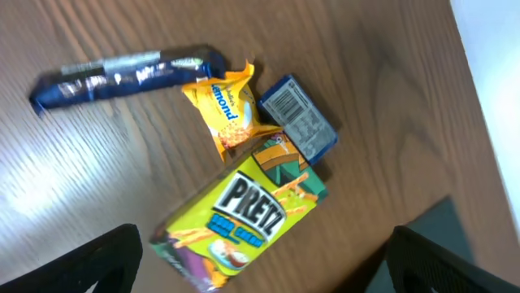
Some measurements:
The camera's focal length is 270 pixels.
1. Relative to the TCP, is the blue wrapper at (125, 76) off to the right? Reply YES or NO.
NO
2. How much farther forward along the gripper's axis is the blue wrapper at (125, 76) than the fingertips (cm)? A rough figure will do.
about 13 cm
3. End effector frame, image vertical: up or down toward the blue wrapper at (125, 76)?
up
